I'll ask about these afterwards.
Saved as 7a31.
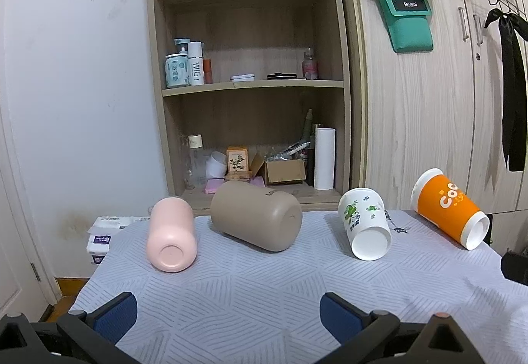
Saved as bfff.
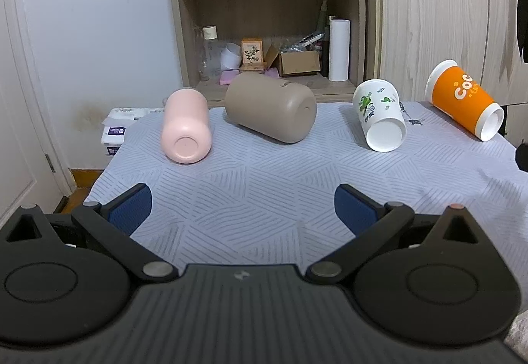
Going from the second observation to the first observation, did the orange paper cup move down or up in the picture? down
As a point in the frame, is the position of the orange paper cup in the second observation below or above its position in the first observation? above
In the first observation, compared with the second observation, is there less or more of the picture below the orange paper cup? less
